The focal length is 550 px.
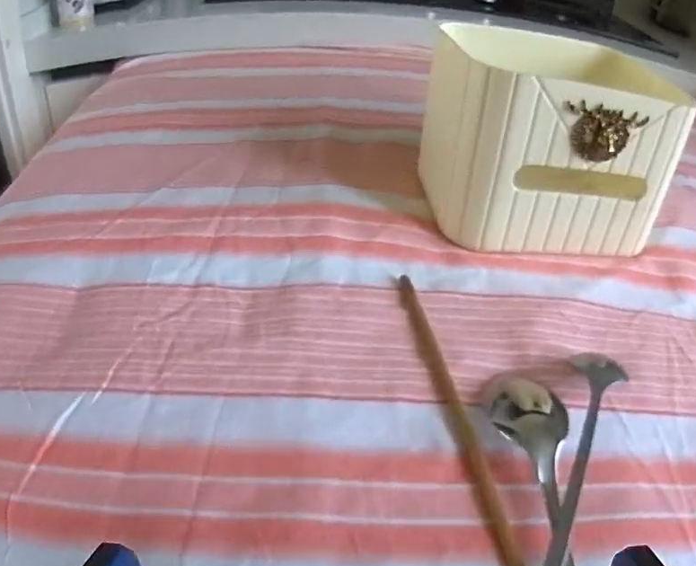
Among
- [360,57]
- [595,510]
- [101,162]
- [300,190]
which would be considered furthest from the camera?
[360,57]

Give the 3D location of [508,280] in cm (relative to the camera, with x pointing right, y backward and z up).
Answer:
(10.0, -33.7, 0.3)

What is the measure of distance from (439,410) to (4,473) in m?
0.215

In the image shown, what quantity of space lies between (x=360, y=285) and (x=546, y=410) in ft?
0.422

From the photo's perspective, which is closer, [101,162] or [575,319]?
[575,319]

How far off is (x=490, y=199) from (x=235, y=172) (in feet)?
0.650

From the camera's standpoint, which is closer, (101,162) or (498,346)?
(498,346)

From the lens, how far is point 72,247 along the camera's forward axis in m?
0.348

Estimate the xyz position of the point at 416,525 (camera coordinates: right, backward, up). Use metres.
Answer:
(0.028, -0.211, -0.099)

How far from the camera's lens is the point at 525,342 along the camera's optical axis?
0.295 meters

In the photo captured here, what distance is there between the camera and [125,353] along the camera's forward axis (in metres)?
0.278

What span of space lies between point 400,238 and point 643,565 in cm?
29.2

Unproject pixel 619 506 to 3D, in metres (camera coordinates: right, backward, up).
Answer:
(0.124, -0.216, -0.097)

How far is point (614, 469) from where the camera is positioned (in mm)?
233

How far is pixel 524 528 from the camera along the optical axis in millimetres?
210

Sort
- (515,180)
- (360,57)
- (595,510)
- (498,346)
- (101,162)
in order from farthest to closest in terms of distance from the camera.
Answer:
(360,57) > (101,162) > (515,180) > (498,346) > (595,510)

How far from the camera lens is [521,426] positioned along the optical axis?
0.251 metres

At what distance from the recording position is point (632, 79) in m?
0.369

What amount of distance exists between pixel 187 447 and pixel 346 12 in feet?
2.045

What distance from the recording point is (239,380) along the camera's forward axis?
267mm

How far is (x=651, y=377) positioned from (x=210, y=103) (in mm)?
469

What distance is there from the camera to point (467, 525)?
211 mm

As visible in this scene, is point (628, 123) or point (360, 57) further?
point (360, 57)
